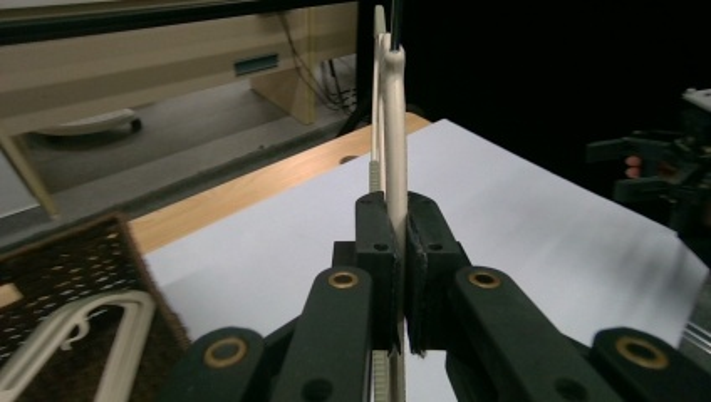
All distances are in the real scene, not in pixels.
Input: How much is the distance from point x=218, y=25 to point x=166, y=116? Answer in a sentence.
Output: A straight line from point x=218, y=25 to point x=166, y=116 would be 0.7 meters long.
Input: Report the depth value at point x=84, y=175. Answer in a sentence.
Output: The camera depth at point x=84, y=175 is 1.5 meters.
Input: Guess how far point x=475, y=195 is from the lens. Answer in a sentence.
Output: Along the camera's viewing axis, point x=475, y=195 is 0.6 meters out.
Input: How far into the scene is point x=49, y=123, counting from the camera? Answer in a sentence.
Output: Relative to the camera, point x=49, y=123 sits at a depth of 1.2 meters.
